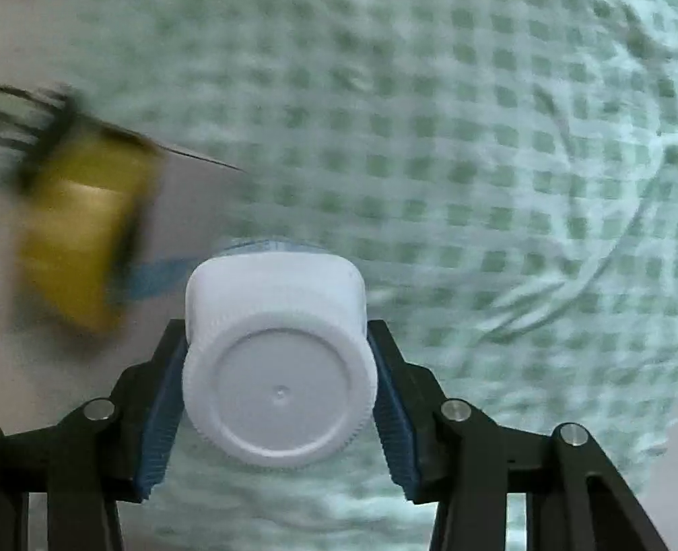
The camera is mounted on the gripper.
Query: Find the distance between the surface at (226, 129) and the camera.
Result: 295 millimetres
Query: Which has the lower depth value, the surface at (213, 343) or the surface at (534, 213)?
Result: the surface at (213, 343)
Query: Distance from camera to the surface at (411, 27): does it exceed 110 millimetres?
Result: yes
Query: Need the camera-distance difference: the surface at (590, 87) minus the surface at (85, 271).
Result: 58 millimetres
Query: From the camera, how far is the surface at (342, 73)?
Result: 274 millimetres
